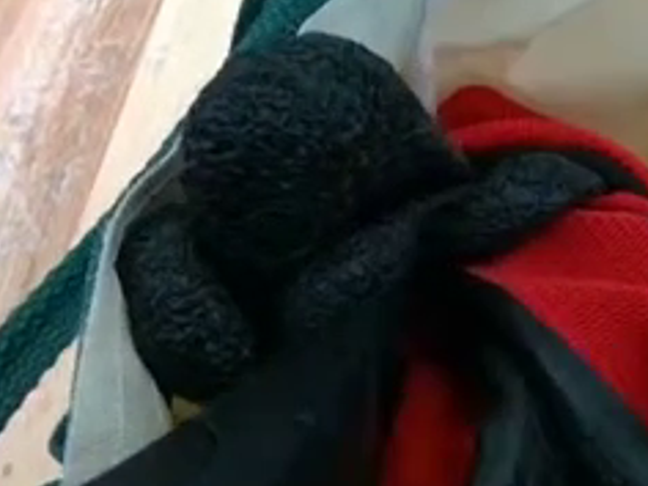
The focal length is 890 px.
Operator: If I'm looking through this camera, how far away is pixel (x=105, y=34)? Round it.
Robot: 34 cm
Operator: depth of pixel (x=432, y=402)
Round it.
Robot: 10 cm
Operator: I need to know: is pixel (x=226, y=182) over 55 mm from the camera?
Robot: Yes
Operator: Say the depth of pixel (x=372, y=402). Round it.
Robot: 10 cm
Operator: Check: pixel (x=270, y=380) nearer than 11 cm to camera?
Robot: Yes
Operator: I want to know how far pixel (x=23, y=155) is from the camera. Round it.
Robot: 30 cm
